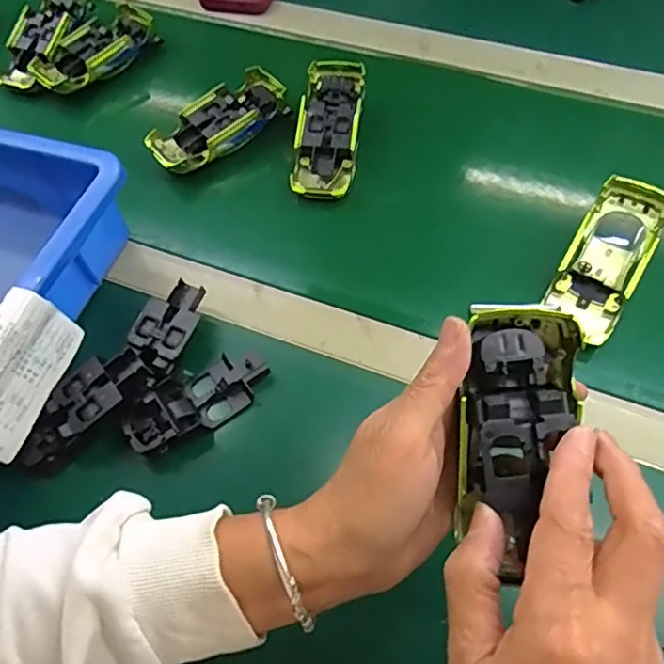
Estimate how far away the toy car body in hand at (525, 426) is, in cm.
26.9
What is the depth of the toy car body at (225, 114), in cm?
54.7
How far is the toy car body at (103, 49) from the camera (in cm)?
61.1
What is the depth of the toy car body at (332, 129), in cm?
52.6
